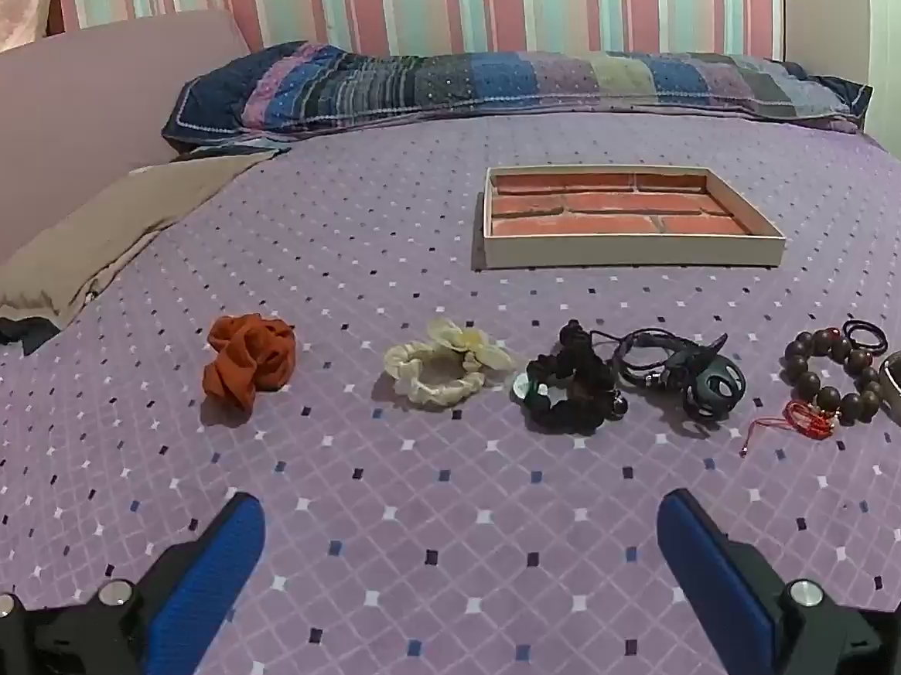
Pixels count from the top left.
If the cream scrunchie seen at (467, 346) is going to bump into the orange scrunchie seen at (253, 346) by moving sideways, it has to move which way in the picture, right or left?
Left
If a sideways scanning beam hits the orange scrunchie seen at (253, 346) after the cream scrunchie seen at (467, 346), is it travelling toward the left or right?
Left
